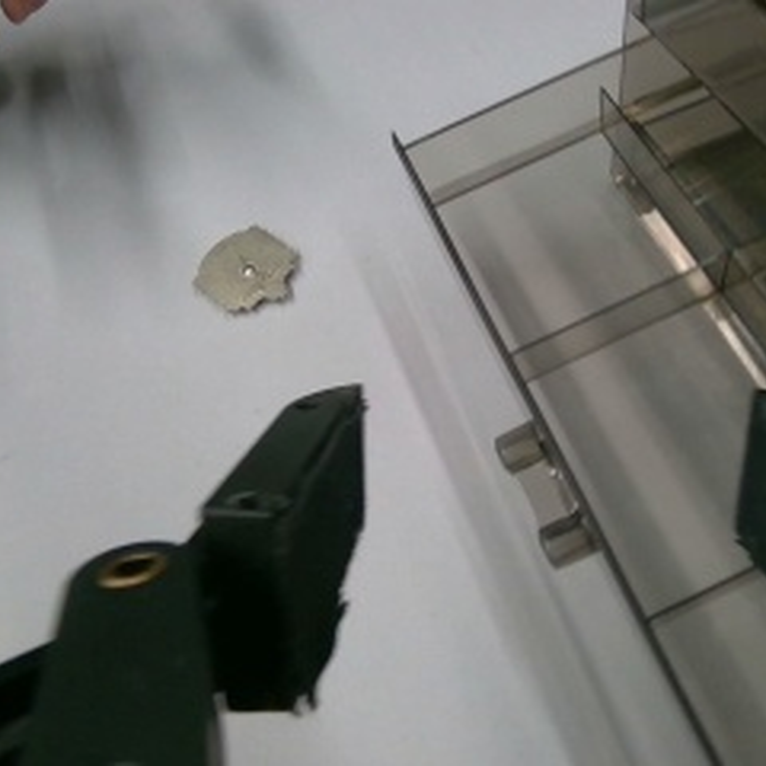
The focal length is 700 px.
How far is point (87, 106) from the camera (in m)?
0.325
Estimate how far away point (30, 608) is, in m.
0.210
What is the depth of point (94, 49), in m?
0.347
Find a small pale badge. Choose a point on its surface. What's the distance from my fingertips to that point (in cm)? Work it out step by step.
Where the fingertips would meet: pixel (538, 436), depth: about 11.2 cm
Small pale badge: pixel (247, 266), depth: about 26.1 cm
Forward = object depth - fingertip depth = 26.1 - 11.2 = 14.9 cm
Right of the fingertips: about -9.8 cm
Down from the fingertips: about -5.3 cm
Total distance = sqrt(forward^2 + right^2 + down^2) = sqrt(14.9^2 + (-9.8)^2 + (-5.3)^2) = 18.6 cm
